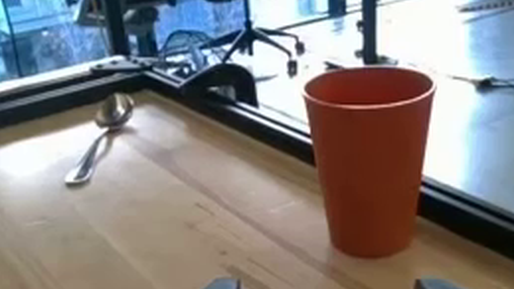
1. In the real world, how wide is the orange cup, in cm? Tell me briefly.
About 6.2 centimeters, judging by the image.
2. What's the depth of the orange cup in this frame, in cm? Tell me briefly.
That's 38.0 centimeters.
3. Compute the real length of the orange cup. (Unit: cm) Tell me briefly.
My estimate is 11.9 centimeters.
